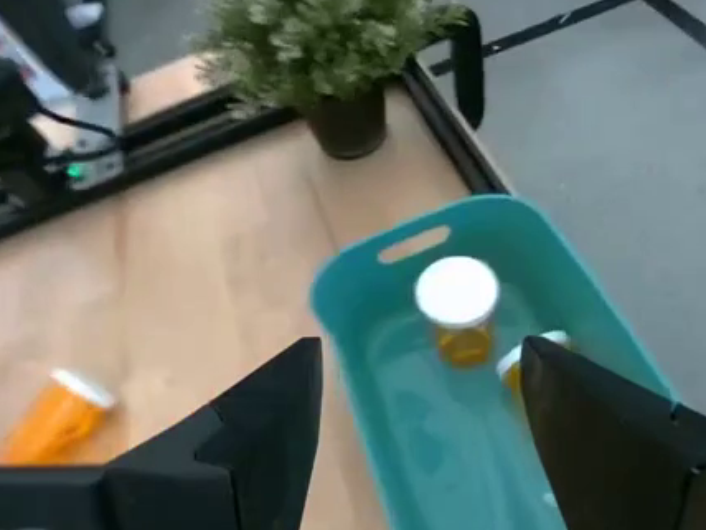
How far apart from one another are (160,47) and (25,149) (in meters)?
2.081

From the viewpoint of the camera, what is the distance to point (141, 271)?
1.514 ft

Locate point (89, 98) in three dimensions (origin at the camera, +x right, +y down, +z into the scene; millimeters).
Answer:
(-286, -182, 584)

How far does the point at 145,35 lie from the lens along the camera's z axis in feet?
7.851

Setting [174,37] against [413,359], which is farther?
[174,37]

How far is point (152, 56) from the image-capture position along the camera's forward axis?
227.1cm

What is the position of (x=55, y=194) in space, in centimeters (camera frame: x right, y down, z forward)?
(-28.4, -6.8, 51.3)

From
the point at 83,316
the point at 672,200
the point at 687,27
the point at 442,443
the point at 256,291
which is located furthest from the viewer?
the point at 687,27

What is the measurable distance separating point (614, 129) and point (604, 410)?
64.96 inches

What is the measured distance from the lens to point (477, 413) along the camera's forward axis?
0.323 metres

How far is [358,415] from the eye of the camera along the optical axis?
0.953ft

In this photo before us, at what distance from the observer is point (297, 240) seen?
0.437 meters

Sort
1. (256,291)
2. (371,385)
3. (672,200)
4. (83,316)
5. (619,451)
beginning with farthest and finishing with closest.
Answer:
(672,200) → (83,316) → (256,291) → (371,385) → (619,451)

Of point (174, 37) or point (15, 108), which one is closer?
point (15, 108)

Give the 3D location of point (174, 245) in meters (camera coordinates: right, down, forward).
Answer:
(-0.156, -0.017, 0.468)

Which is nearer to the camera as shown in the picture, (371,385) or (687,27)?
(371,385)

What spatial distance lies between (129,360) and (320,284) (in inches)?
7.51

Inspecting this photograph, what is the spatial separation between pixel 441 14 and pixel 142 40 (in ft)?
7.853

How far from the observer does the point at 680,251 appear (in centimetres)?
124.0

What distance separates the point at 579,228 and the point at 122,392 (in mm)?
1223

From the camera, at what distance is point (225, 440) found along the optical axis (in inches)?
2.51

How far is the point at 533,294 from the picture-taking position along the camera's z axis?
1.106 feet

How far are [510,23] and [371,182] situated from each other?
1737 mm
